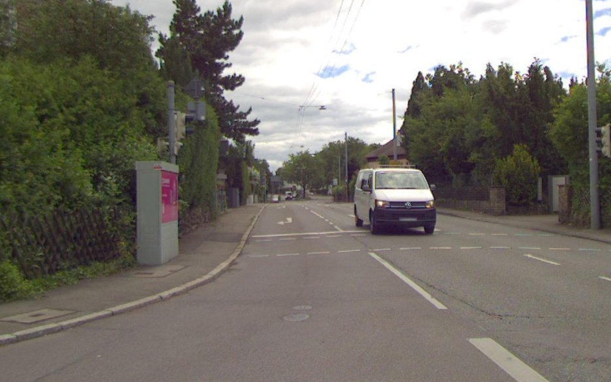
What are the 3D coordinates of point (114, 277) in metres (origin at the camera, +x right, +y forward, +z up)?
(-2.97, 10.24, -1.28)

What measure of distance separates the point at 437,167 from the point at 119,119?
1174 inches

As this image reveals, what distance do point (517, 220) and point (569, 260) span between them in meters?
11.7

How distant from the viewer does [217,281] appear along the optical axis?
1039 cm

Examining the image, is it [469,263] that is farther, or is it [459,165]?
[459,165]

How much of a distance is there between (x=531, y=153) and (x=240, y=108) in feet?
67.0

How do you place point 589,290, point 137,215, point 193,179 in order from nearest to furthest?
1. point 589,290
2. point 137,215
3. point 193,179

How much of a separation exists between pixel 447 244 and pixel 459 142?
22.8 m

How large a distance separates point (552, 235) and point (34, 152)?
43.9ft

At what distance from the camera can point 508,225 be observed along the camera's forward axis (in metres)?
21.4

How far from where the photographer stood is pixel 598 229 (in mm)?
18480

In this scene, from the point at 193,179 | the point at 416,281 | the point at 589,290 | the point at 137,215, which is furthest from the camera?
the point at 193,179

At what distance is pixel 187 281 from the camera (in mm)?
10045

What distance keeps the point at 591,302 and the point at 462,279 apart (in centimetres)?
229

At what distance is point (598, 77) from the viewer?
20.4 meters

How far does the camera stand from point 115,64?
54.2ft

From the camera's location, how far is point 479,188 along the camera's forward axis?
3087 cm

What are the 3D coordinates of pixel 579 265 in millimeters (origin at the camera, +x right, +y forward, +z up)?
(4800, 11195, -1243)

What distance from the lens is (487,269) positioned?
420 inches

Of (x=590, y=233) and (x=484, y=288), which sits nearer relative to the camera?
(x=484, y=288)

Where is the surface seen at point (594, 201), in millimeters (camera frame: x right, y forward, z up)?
(8854, 19480, -298)

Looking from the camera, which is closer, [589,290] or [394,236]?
[589,290]

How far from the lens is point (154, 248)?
12414mm
